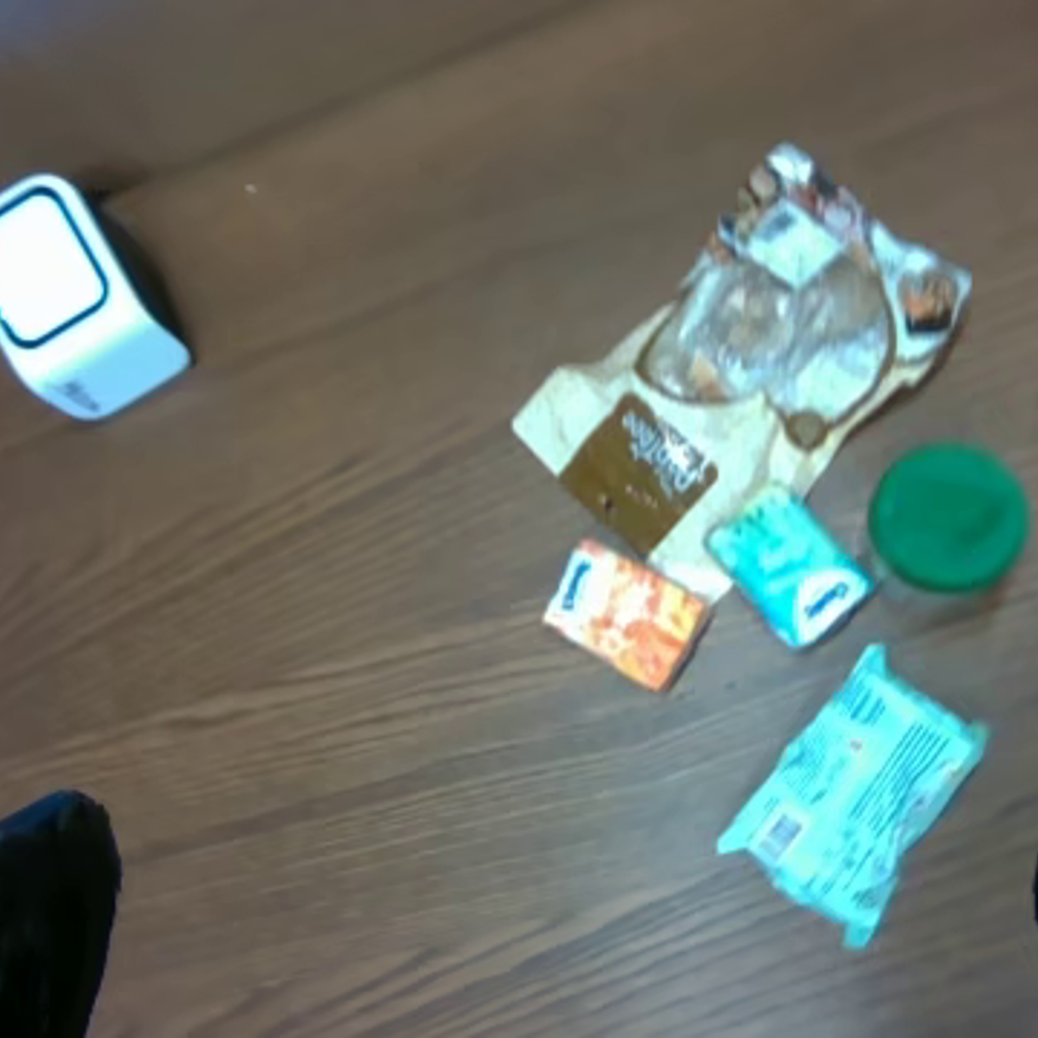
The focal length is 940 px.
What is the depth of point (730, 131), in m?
0.57
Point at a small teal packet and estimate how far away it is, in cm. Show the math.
Pixel: (805, 580)
Edges: (742, 514), (837, 622)
Span in pixels = sqrt((837 - 742)^2 + (622 - 514)^2) = 144 px
Physical span: about 7.1 cm
Depth = focal length * physical span / span in pixels = 940 * 7.1 / 144 = 46.3 cm
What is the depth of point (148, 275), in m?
0.62
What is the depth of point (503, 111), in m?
0.61
